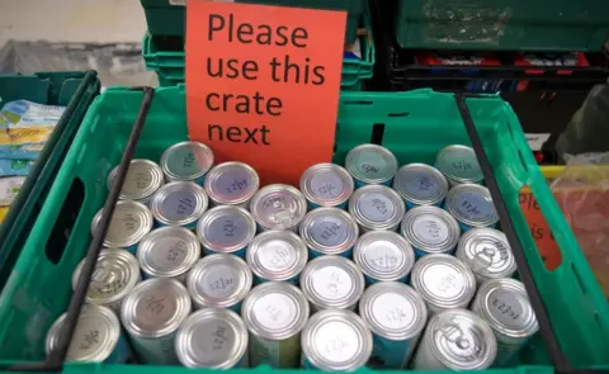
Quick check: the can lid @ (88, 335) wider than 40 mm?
yes
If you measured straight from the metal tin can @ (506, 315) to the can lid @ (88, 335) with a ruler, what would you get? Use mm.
441 mm
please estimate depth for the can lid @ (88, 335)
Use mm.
780 mm
